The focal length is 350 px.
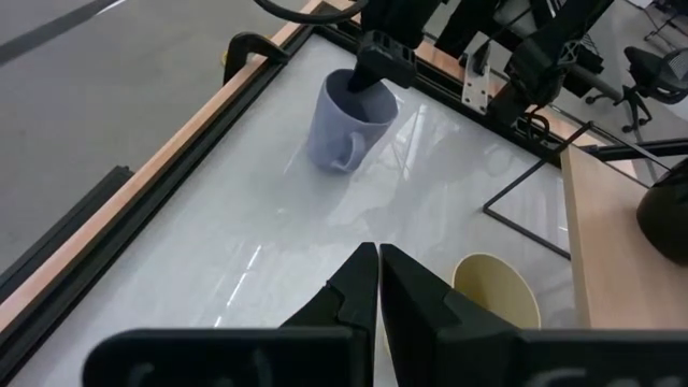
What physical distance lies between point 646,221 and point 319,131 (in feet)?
1.130

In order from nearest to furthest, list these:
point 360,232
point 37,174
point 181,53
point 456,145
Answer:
point 360,232 → point 456,145 → point 37,174 → point 181,53

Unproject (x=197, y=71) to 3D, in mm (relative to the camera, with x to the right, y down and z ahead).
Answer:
(-696, -582, 1608)

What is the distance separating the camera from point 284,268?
346 millimetres

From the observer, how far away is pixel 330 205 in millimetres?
408

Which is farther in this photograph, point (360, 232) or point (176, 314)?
point (360, 232)

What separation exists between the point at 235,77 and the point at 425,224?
0.309 m

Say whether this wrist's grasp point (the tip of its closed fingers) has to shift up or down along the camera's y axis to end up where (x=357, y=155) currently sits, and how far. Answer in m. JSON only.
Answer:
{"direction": "up", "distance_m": 0.065}

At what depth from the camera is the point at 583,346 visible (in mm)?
35

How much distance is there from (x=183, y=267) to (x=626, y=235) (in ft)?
1.369

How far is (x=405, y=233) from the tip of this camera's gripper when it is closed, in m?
0.322

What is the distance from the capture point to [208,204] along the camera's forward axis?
0.355 m

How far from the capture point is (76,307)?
0.883 ft

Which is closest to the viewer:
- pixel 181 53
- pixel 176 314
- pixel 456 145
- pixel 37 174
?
pixel 176 314

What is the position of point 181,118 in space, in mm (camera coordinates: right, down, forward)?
(-688, -323, 1435)

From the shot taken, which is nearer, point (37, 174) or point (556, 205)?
point (556, 205)

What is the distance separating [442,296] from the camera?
0.229 feet

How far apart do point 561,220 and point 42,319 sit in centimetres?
64.2

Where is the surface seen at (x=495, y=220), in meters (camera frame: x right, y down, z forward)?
(0.212, 0.035, 0.497)

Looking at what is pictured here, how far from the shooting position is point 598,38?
0.958 meters

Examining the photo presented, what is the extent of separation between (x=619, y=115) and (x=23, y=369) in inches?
156.40

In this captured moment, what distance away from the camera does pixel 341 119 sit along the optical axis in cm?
35.6

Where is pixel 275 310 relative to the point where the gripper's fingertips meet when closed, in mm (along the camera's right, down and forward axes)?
(-76, 86, 212)

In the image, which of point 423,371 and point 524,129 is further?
point 524,129

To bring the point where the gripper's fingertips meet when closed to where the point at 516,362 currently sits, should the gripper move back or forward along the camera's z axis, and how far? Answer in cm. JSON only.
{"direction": "back", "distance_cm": 7.4}

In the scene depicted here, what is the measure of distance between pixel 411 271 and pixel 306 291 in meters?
0.275

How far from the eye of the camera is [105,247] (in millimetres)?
293
